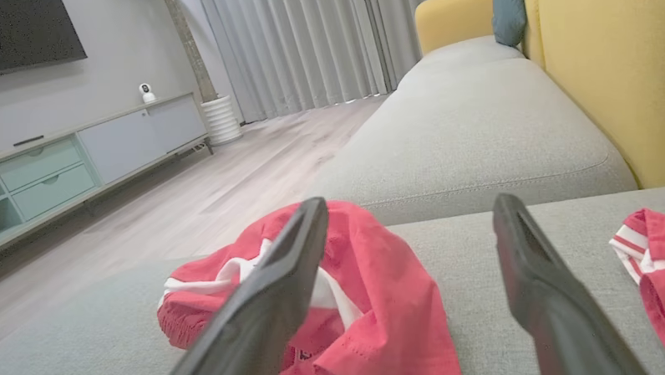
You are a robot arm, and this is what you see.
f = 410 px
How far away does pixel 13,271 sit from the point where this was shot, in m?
Approx. 2.111 m
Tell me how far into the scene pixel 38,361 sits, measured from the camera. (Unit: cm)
Approx. 45.0 cm
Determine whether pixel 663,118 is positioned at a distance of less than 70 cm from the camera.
Yes
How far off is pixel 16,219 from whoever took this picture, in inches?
Approx. 83.8 in
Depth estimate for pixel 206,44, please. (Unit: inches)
Approx. 157.9 in
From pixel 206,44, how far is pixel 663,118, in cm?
Approx. 408.1 cm
